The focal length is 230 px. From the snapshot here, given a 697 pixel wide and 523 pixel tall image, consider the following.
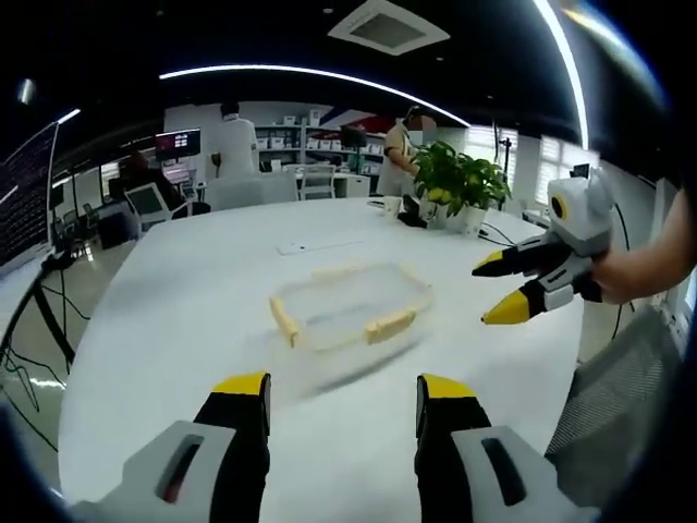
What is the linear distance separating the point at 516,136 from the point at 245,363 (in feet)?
22.542

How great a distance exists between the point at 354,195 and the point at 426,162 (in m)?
2.700

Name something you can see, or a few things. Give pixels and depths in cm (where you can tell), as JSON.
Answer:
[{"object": "white table", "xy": [196, 316], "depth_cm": 29.4}, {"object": "clear container", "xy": [352, 307]}]

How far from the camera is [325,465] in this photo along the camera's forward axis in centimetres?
14.0

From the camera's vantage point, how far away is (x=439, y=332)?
300 mm

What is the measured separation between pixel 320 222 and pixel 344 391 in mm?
616

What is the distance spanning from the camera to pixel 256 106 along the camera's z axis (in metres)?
4.198

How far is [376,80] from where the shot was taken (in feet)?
11.459

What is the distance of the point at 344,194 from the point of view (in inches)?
128.47

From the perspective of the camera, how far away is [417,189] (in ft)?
2.818

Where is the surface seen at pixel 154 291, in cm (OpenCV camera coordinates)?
(-37.1, 4.1, 33.4)

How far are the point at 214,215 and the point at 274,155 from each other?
16.057 feet

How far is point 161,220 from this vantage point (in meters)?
1.604

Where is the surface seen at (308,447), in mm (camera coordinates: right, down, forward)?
(-31, 155, 156)

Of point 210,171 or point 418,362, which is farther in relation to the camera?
point 210,171

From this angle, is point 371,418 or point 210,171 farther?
point 210,171

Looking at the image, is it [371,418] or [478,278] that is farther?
[478,278]

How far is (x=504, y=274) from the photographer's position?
0.778 ft
